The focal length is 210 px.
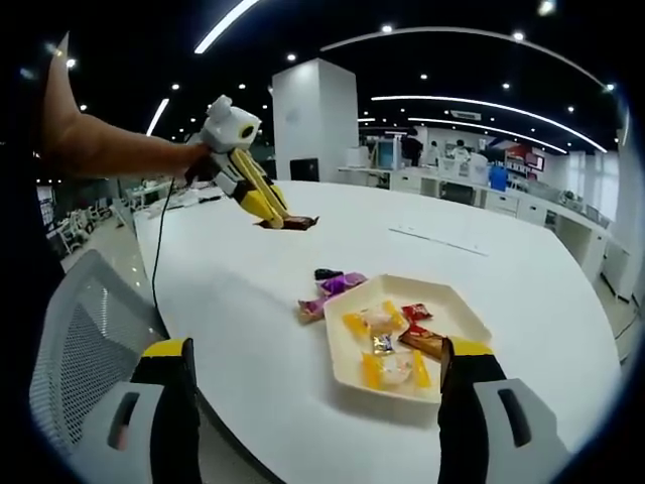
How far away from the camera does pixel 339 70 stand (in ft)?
8.105

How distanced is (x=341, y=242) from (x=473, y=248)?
36.2 centimetres

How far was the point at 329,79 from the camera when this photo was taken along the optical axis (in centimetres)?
239.8

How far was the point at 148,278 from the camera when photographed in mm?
373

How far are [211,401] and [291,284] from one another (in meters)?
0.238

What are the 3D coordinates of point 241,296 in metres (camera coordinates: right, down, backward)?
(-0.132, 0.085, -0.335)

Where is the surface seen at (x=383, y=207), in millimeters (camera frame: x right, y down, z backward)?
(260, -160, -829)

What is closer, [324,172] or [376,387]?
[376,387]

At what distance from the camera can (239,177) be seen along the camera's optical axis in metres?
0.274

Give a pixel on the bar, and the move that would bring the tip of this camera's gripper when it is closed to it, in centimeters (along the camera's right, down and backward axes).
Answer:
[298, 222], offset (-4.0, -8.8, -16.0)

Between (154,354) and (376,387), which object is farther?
(376,387)

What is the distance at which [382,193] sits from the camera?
3.624 feet

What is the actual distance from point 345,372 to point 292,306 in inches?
5.75

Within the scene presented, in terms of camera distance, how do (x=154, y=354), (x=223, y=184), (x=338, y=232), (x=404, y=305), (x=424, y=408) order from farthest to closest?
(x=338, y=232)
(x=404, y=305)
(x=223, y=184)
(x=424, y=408)
(x=154, y=354)

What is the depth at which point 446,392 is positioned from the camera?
6.3 cm

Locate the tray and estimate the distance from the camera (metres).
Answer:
(443, 299), 0.276 metres

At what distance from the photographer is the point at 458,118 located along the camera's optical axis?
13.691 feet

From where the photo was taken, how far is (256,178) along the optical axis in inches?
11.91

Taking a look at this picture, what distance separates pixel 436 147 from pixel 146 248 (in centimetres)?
651.1
